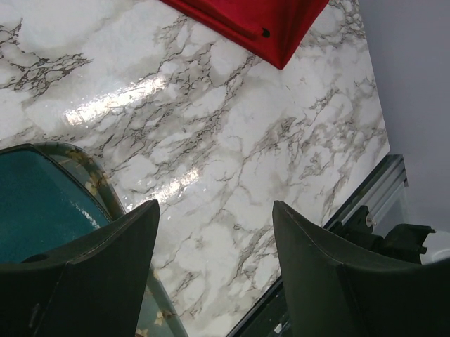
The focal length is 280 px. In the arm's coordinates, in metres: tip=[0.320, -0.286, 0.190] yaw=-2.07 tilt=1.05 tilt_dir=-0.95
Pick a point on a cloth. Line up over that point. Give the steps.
Cloth: pixel (269, 27)
Where the gripper would land: (121, 192)
Error right in the picture ≈ 0.208 m
Error up in the picture ≈ 0.237 m
Picture right, in the arm's axes = (cos(yaw), sin(yaw)) = (cos(-2.07), sin(-2.07)) = (-0.479, -0.878)
Picture up, in the arm's axes = (-sin(yaw), cos(yaw)) = (0.878, -0.479)
Move = error right * picture right + error up * picture up = 0.208 * (-0.479, -0.878) + 0.237 * (0.878, -0.479) = (0.108, -0.296) m
Target = tip + move = (0.320, -0.286) + (0.108, -0.296) = (0.428, -0.582) m
Length of the move = sqrt(0.108^2 + (-0.296)^2) = 0.315 m
Lined up before the move (within 0.02 m)? 0.315 >= 0.02, so no
